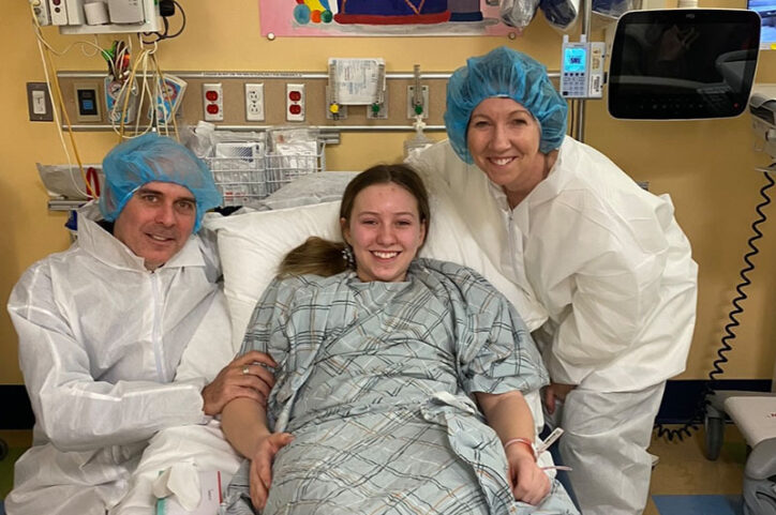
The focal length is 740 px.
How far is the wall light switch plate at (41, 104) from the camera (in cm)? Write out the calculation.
Opposite edges: (38, 82), (41, 122)
Physical size: about 14.2 cm
Size in the image = sqrt((41 - 38)^2 + (122 - 82)^2) = 40 px
Distance from the camera = focal length * physical size / size in the image = 740 * 14.2 / 40 = 262.7 cm
